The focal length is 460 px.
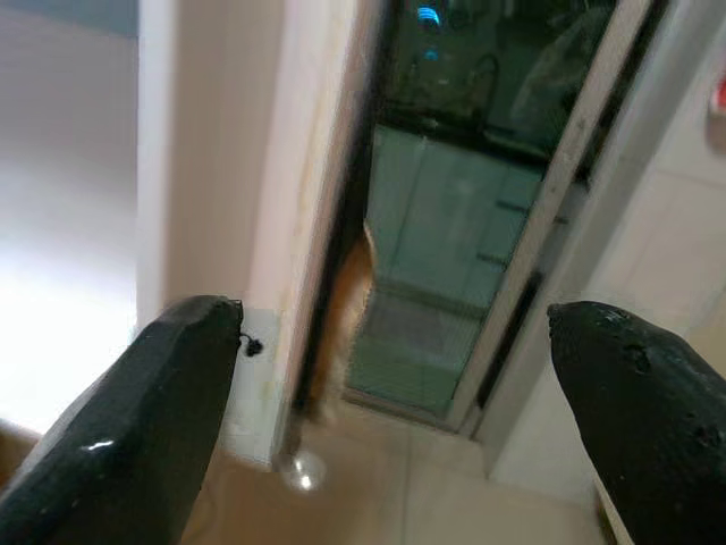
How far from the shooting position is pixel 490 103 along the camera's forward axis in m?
0.951

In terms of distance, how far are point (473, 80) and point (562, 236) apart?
0.376 m

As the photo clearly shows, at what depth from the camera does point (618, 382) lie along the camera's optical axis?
76 mm

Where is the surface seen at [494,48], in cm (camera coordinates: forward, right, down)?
(92.3, 26.4, -44.2)

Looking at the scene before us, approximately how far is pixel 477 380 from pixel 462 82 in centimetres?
72.4

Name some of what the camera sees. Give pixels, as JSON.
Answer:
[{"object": "dark glass panel", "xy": [455, 227]}]

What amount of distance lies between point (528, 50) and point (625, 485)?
0.999 metres

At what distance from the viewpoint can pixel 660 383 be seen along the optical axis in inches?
2.73

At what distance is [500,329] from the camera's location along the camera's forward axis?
111.1 centimetres

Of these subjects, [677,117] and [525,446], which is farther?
[525,446]

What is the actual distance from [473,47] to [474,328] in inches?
25.02

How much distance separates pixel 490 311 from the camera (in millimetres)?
1104

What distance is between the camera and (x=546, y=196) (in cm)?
96.5

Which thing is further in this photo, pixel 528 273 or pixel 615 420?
pixel 528 273

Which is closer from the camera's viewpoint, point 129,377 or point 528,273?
point 129,377

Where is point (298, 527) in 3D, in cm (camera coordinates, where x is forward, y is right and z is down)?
(92.1, -12.8, 52.0)

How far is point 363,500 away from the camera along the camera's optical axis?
1002 millimetres

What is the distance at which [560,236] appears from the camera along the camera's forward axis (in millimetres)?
974
